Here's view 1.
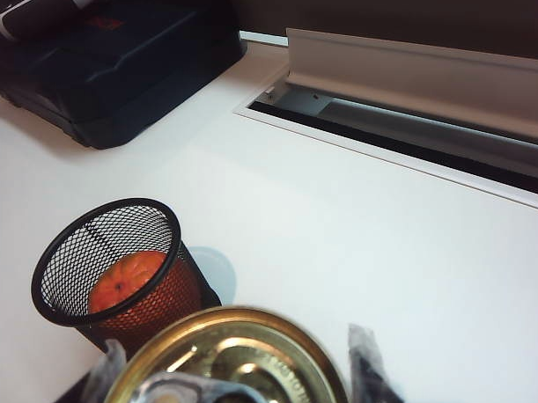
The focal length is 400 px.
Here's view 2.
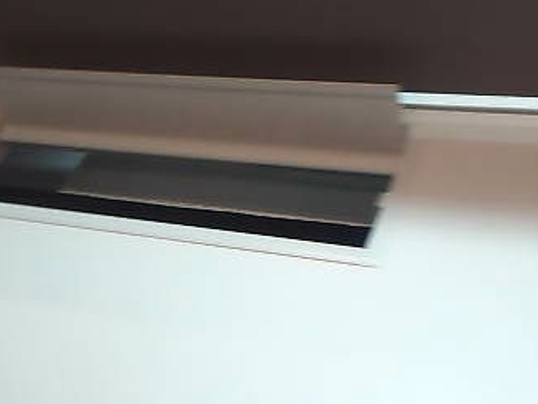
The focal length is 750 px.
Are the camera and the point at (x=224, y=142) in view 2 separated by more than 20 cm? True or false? True.
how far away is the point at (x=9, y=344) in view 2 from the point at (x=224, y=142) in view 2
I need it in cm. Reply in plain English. Best guess: 22 cm.
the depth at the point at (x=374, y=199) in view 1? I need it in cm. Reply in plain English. Approximately 35 cm.
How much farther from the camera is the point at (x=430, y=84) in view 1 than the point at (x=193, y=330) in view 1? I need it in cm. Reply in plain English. Something like 32 cm.
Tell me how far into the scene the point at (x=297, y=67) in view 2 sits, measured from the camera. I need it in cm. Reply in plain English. I'd estimate 57 cm.
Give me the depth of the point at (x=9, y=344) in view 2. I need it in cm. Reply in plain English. Close to 50 cm.
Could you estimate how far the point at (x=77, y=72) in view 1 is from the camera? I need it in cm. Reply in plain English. Around 47 cm.
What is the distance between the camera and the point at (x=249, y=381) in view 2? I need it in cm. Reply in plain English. It's about 43 cm away.
